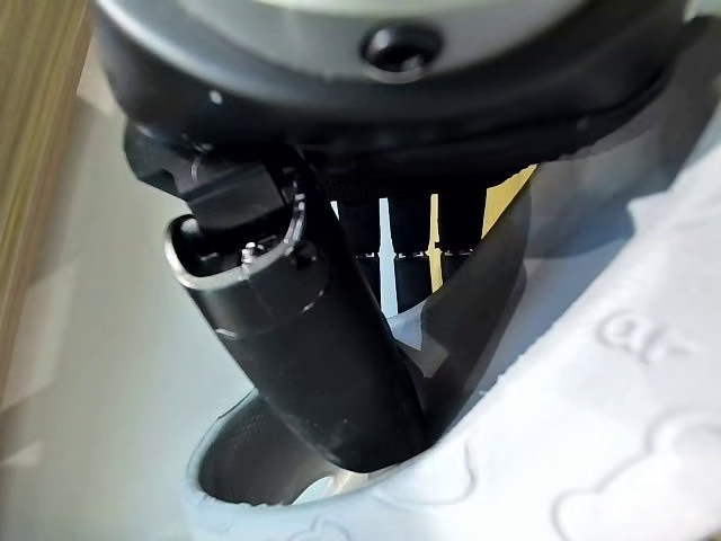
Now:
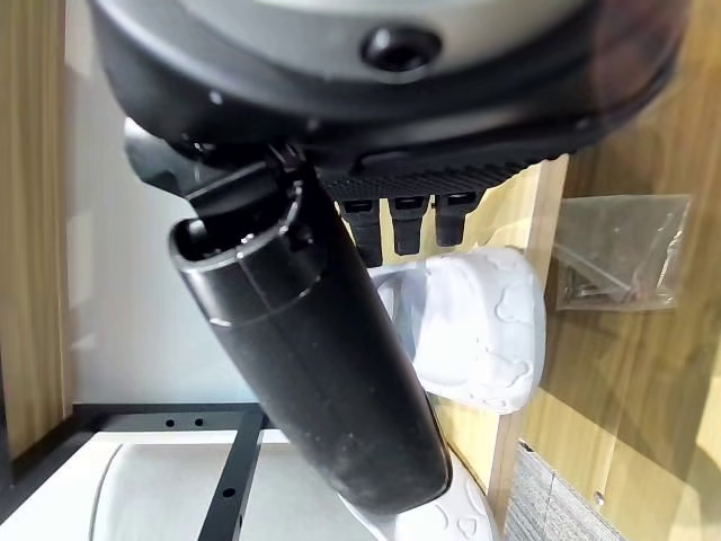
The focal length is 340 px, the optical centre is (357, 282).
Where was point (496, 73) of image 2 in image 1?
on the gripper
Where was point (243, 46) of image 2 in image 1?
on the gripper
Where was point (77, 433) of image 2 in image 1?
out of view
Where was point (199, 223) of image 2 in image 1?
on the gripper
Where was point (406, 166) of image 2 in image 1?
on the gripper
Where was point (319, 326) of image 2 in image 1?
on the gripper
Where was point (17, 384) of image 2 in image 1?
out of view
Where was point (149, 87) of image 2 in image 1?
on the gripper
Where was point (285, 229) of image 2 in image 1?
moved
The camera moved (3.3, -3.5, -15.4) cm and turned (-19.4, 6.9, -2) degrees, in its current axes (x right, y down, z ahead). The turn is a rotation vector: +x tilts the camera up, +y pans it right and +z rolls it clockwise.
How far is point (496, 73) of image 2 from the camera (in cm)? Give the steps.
Match in image 1: it moves with the camera, so can't triangulate
Depth ≈ 4.5 cm
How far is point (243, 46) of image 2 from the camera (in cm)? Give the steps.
Match in image 1: it moves with the camera, so can't triangulate
Depth ≈ 4.2 cm
